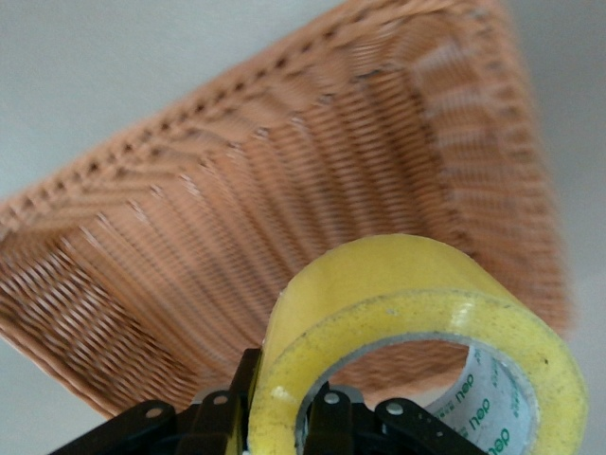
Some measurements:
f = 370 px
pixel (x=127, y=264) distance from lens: 29 centimeters
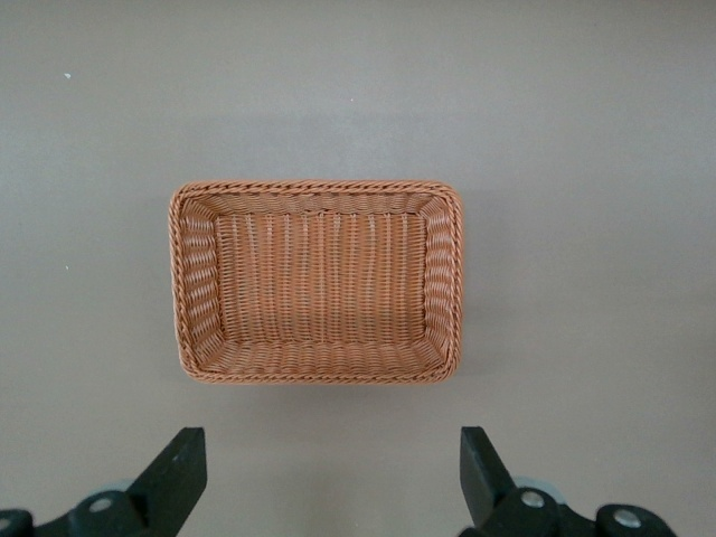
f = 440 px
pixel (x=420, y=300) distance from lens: 58 centimeters
